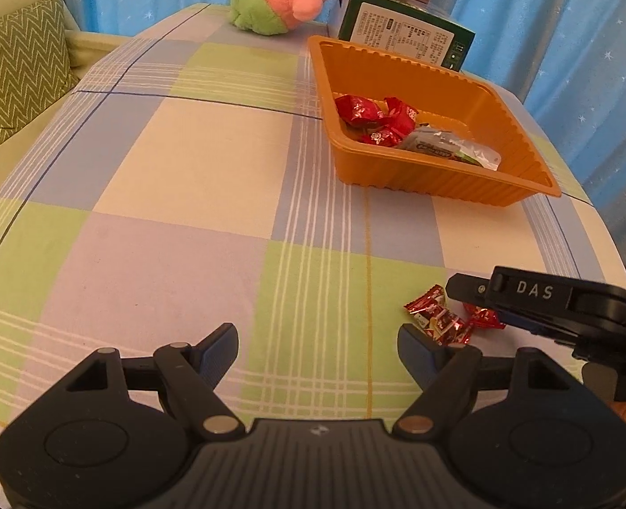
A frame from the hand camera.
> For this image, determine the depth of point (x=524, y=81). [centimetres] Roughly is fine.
roughly 61 cm
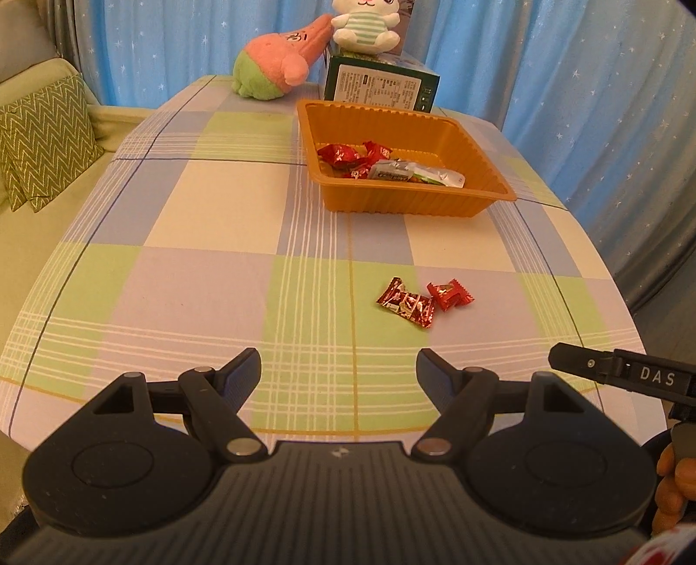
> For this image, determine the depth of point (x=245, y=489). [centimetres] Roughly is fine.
roughly 5 cm
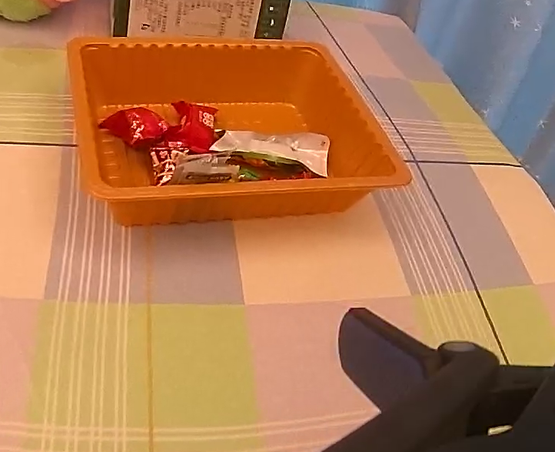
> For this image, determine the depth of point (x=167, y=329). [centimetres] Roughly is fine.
roughly 39 cm
